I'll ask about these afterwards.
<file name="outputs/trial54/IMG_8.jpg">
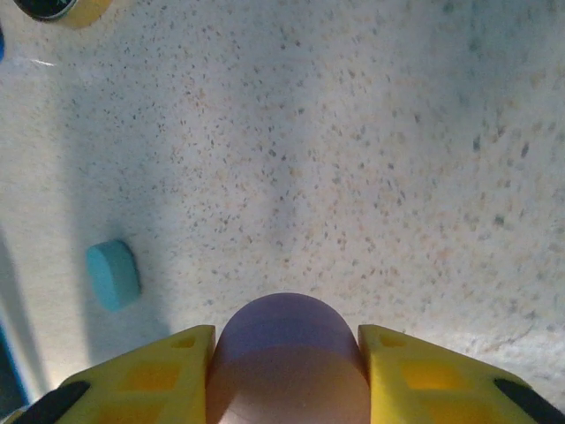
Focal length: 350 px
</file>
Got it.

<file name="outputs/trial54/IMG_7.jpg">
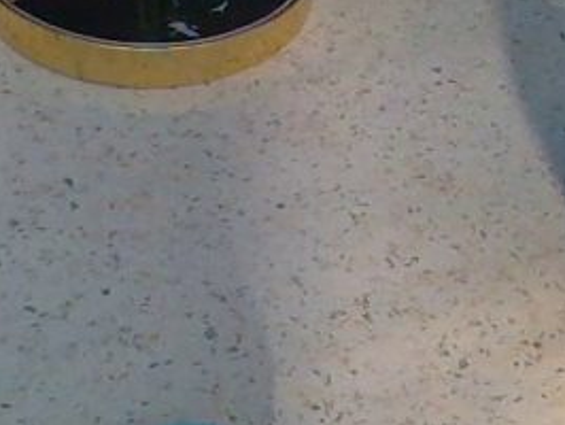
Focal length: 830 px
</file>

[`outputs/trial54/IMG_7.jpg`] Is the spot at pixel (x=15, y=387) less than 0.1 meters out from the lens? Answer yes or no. No.
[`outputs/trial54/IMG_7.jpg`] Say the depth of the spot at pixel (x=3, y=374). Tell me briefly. The spot at pixel (x=3, y=374) appears at a camera distance of 0.257 meters.
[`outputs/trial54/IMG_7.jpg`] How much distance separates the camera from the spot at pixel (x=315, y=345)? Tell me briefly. The spot at pixel (x=315, y=345) appears at a camera distance of 0.276 meters.
